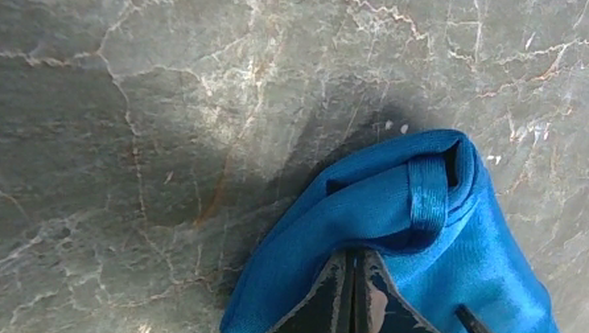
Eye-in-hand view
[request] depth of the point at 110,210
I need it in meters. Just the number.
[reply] 0.109
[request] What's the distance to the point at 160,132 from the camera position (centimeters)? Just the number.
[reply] 10.8
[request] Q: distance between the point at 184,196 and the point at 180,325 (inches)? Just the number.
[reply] 1.4
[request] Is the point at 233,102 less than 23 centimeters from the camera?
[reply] Yes
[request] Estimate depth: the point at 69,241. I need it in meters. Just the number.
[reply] 0.107
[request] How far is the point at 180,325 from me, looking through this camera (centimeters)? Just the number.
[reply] 13.4
